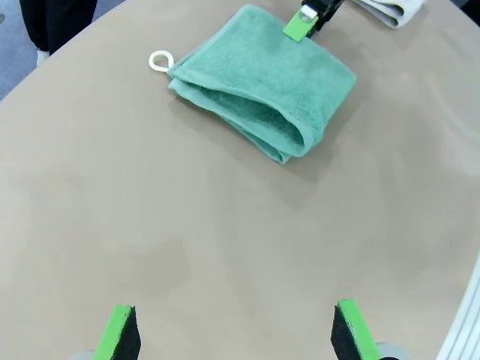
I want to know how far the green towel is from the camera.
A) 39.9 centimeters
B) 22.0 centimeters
A
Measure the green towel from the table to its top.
2.6 centimeters
